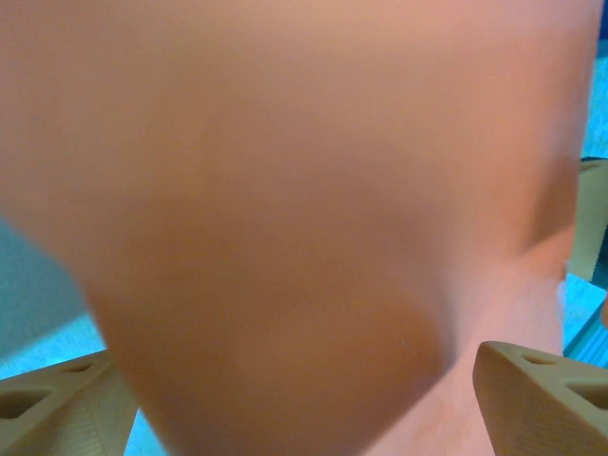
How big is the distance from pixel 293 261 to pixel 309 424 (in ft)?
0.184

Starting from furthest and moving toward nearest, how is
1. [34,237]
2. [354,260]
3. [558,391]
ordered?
[354,260] → [34,237] → [558,391]

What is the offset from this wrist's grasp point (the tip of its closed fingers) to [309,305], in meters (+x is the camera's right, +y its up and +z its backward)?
(0.002, 0.009, -0.024)

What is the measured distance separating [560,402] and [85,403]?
8.9cm

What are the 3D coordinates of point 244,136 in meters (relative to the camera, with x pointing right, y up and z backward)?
(-0.016, 0.025, -0.105)

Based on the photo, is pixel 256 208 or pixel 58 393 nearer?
pixel 58 393

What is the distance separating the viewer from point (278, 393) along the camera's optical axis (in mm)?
116

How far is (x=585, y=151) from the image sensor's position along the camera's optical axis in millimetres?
353

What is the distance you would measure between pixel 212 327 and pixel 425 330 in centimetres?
8.1

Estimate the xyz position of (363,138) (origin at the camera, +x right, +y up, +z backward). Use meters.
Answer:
(0.021, 0.029, -0.122)

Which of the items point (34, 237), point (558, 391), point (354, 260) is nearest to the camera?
point (558, 391)

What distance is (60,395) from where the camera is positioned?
69mm

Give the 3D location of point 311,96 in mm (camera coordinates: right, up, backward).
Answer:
(3, 40, -113)

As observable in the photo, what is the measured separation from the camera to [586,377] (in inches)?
2.78

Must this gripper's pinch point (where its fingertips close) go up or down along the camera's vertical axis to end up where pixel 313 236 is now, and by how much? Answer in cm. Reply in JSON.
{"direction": "up", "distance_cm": 3.1}

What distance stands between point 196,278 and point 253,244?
19 mm

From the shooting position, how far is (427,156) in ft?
0.445

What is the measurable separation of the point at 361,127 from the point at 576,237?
5.30 inches

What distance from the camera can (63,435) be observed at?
0.220 ft

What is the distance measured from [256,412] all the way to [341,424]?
3.4 cm

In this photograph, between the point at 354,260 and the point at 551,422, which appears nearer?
the point at 551,422

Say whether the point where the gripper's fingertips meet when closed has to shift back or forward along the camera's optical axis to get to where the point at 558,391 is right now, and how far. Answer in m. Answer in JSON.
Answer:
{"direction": "back", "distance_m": 0.028}

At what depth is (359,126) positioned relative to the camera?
0.121m

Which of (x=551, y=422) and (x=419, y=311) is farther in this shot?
(x=419, y=311)

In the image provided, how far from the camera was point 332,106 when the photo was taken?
117 millimetres

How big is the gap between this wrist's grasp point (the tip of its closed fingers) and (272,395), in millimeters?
30

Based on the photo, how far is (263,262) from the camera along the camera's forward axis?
11.0 cm
